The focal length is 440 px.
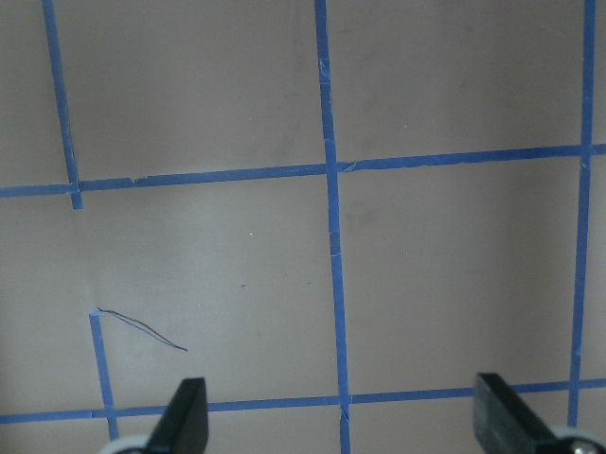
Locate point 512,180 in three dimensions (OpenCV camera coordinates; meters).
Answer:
(0.196, -0.044, 0.416)

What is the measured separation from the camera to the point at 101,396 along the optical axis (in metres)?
0.461

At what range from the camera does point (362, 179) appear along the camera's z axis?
0.417 m

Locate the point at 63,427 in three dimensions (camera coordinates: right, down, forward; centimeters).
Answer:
(-25.7, 21.5, 46.8)

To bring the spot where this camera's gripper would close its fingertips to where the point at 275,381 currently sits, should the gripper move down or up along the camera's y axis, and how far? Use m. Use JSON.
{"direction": "down", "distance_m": 0.102}

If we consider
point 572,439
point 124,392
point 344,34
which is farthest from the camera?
point 124,392

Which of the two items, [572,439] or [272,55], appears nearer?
[572,439]

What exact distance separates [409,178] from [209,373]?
0.281 m

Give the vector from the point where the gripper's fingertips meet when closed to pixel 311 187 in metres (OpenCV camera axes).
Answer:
(-0.005, -0.095, 0.258)

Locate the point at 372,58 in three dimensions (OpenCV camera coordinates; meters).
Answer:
(0.061, -0.153, 0.397)

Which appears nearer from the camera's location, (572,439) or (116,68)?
(572,439)

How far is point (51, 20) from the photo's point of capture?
0.394 metres

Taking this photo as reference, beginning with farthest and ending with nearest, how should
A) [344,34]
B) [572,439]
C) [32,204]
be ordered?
[32,204], [344,34], [572,439]

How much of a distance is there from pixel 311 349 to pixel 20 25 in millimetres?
409

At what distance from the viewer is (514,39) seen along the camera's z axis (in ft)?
1.290

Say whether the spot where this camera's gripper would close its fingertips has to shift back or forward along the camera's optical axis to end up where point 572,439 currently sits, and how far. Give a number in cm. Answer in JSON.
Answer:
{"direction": "back", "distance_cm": 5.5}

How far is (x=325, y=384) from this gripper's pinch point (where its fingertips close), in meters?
0.314

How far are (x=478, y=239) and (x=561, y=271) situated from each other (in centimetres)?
9.0

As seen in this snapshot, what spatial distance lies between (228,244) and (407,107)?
0.213 metres

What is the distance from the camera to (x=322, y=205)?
0.422 metres

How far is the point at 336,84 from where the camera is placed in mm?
401

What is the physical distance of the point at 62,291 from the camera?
440mm

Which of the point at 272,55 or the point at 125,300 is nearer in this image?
the point at 272,55

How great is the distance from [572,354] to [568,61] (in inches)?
11.27

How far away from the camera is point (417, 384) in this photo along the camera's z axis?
0.455 meters

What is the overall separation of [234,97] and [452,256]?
0.257 meters

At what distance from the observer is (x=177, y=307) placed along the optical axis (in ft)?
1.449
